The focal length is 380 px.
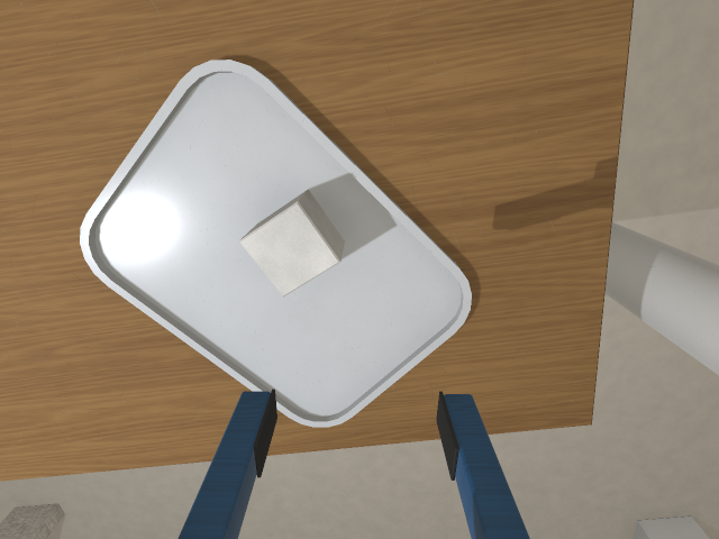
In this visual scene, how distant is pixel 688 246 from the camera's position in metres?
1.220

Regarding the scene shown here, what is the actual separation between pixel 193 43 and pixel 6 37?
127 mm

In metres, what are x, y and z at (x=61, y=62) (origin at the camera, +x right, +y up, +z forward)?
(-0.206, 0.143, 0.261)

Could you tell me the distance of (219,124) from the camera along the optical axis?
271 millimetres

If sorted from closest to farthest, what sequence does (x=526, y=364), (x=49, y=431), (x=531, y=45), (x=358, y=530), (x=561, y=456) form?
(x=531, y=45), (x=526, y=364), (x=49, y=431), (x=561, y=456), (x=358, y=530)

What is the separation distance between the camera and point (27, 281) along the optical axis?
322 mm

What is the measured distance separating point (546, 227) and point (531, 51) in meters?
0.125

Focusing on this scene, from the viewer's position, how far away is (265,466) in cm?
159.8

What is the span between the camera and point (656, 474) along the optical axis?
157.7 centimetres

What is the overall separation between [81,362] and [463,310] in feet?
1.147

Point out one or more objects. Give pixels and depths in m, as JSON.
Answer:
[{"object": "tray", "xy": [215, 290], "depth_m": 0.319}, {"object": "block", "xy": [294, 244], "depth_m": 0.251}]

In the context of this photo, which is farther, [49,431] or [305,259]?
[49,431]

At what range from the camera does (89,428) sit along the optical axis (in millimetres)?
380

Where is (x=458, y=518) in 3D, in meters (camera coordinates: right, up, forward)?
(0.444, -1.112, 1.692)

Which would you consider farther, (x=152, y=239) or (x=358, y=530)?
(x=358, y=530)

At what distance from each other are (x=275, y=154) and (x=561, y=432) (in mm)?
1671

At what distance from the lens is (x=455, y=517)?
1690mm

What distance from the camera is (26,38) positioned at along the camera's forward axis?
256mm
